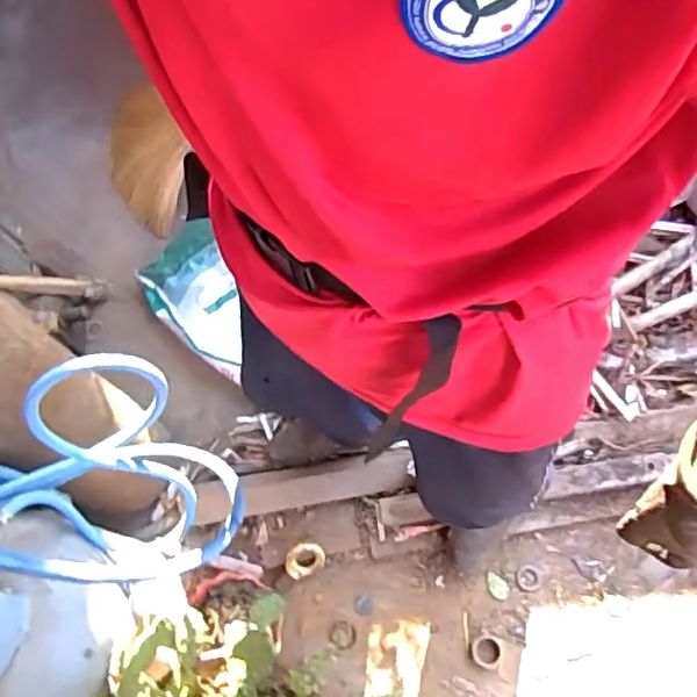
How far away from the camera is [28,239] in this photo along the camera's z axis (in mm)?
1560

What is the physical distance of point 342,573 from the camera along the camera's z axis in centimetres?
130.1

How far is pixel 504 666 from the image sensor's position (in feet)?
3.953

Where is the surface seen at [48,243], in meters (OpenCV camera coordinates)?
(-0.722, -0.253, 1.570)

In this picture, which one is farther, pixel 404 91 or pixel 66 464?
pixel 66 464

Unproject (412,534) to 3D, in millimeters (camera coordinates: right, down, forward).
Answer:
(127, 368, 1290)

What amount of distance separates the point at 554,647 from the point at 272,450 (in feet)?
2.166

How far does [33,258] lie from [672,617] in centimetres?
156.7

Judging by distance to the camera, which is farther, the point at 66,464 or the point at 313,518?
the point at 313,518

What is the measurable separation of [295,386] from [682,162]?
0.628m

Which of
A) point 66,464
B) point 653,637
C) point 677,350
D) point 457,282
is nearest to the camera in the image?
point 457,282

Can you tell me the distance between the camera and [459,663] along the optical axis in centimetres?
122.4

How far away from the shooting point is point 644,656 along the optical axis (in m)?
1.218

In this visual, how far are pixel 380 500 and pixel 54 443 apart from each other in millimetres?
670

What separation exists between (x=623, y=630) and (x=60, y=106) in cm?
180.8

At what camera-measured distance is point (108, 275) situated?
61.42 inches

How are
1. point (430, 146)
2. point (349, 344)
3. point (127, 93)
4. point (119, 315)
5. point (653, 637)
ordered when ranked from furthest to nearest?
point (127, 93), point (119, 315), point (653, 637), point (349, 344), point (430, 146)

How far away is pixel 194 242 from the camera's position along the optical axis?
1.513m

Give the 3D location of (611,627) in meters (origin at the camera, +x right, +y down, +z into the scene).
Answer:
(0.497, 0.528, 1.233)

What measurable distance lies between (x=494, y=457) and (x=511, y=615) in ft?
2.540

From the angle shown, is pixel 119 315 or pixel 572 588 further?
pixel 119 315

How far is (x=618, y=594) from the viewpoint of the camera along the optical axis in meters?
1.250

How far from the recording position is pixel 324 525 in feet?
4.349
